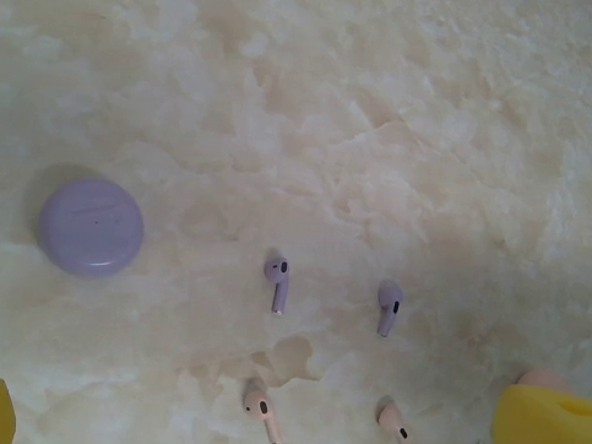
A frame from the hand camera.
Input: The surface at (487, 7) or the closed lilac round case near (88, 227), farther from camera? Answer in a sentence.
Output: As for the surface at (487, 7) and the closed lilac round case near (88, 227), the farther away is the surface at (487, 7).
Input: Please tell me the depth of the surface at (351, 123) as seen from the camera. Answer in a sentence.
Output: The z-distance from the camera to the surface at (351, 123) is 35.1 cm.
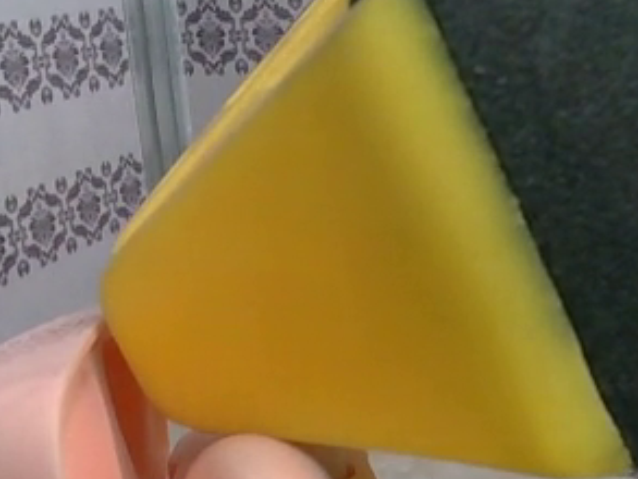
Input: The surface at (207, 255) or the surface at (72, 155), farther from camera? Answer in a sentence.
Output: As for the surface at (207, 255) and the surface at (72, 155), the farther away is the surface at (72, 155).
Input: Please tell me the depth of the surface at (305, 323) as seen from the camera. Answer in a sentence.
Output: The z-distance from the camera to the surface at (305, 323) is 6.1 cm.
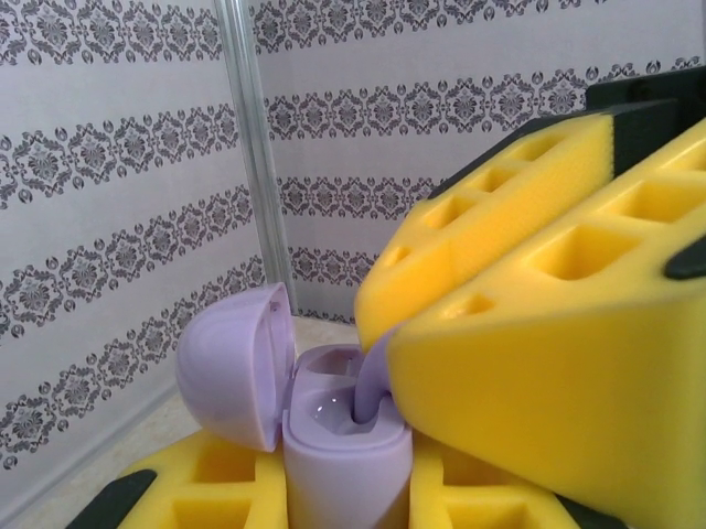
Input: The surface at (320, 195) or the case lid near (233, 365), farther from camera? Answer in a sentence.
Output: As for the surface at (320, 195) and the case lid near (233, 365), the farther away is the surface at (320, 195).
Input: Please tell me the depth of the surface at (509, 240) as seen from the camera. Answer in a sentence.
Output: The z-distance from the camera to the surface at (509, 240) is 8.1 cm.
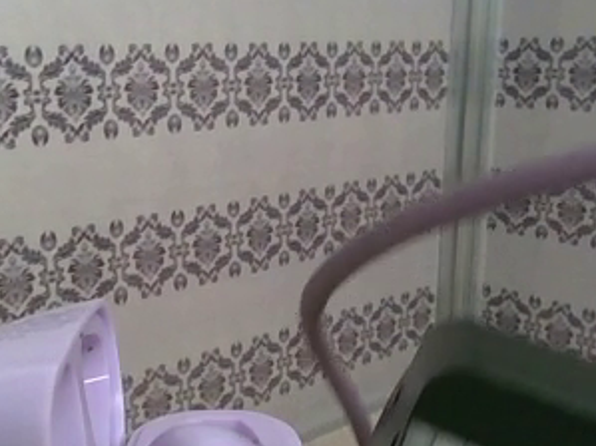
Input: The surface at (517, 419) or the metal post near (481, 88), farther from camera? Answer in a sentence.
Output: As for the surface at (517, 419) and the metal post near (481, 88), the farther away is the metal post near (481, 88).
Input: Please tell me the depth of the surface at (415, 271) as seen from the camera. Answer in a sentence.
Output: The z-distance from the camera to the surface at (415, 271) is 88.8 cm.
